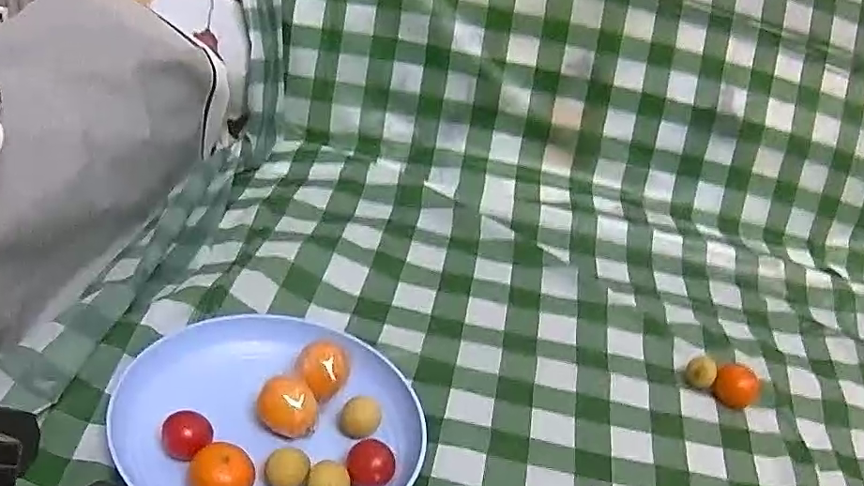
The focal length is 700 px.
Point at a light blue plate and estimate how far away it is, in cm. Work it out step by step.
Position in the image: (146, 412)
Edges: (105, 434), (425, 434)
Apparent size = 425 - 105 = 320 px
True size ≈ 19.8 cm
Depth = focal length · true size / apparent size = 700 · 19.8 / 320 = 43.3 cm
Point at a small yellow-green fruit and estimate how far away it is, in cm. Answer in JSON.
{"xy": [702, 369], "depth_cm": 52.3}
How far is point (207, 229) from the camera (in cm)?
61.5
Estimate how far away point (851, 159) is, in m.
0.65
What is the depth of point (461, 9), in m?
0.70
